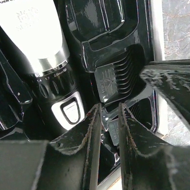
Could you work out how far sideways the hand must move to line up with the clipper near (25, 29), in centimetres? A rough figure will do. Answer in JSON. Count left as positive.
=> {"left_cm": 5}
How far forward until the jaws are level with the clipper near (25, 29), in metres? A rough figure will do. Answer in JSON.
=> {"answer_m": 0.02}
